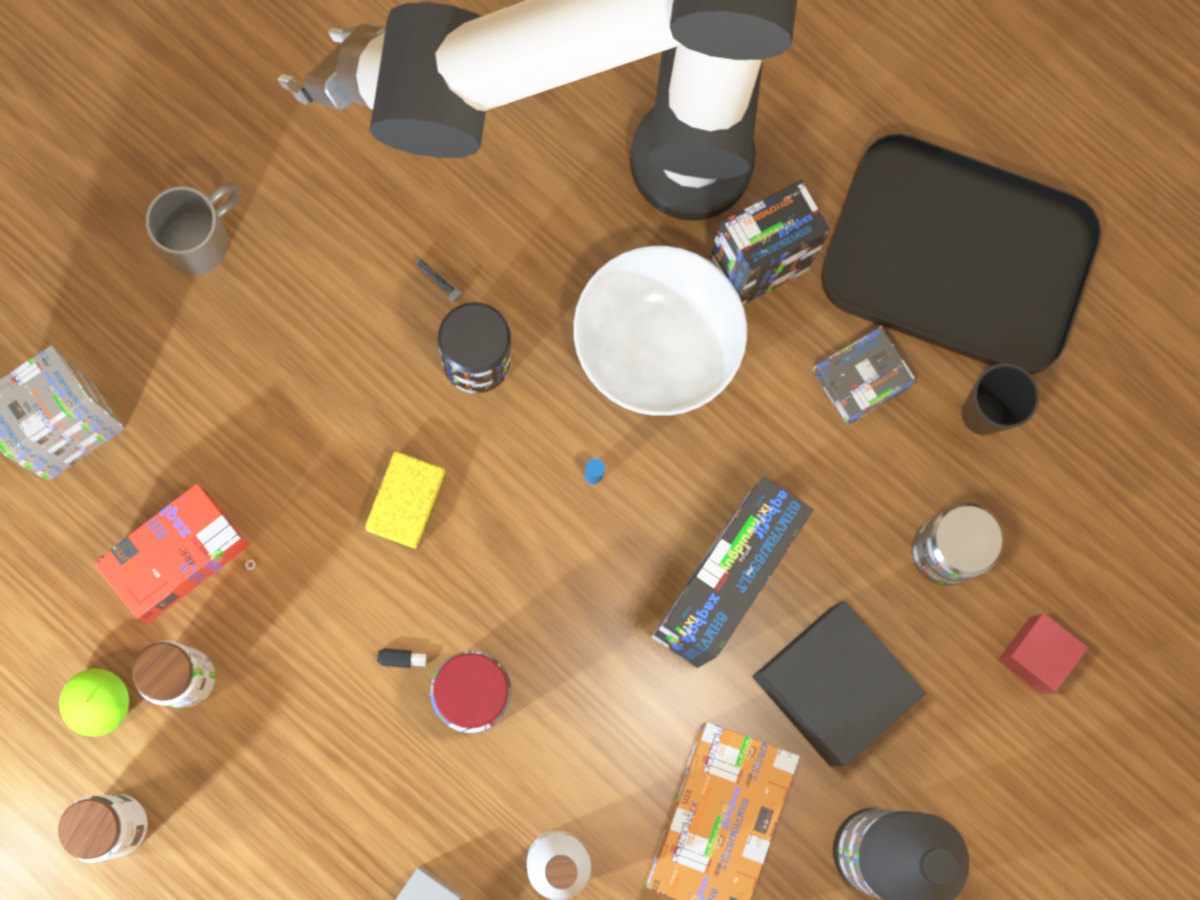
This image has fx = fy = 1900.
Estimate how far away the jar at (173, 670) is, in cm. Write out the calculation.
Physical size ≈ 5.9 cm
Edges: (167, 704), (179, 643)
Size in pixels = √((179 − 167)² + (704 − 643)²) = 62 px
Depth = focal length × physical size ÷ size in pixels = 1900 × 5.9 ÷ 62 = 180.8 cm
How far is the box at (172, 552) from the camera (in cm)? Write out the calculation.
Physical size ≈ 13.1 cm
Edges: (119, 594), (224, 513)
Size in pixels = √((224 − 119)² + (594 − 513)²) = 133 px
Depth = focal length × physical size ÷ size in pixels = 1900 × 13.1 ÷ 133 = 187.1 cm
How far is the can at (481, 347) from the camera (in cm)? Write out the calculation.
Physical size ≈ 7.2 cm
Edges: (439, 347), (511, 347)
Size in pixels = 511 − 439 = 72 px
Depth = focal length × physical size ÷ size in pixels = 1900 × 7.2 ÷ 72 = 190.0 cm
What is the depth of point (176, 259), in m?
1.97
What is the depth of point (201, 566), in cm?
190.5
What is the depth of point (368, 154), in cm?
205.4
